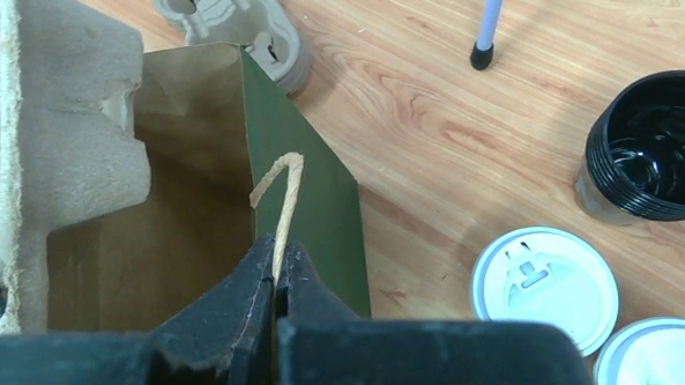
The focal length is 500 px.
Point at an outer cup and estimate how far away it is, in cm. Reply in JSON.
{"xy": [677, 160], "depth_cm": 35.9}
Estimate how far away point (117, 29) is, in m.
0.159
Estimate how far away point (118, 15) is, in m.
0.599
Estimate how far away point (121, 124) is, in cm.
15.9
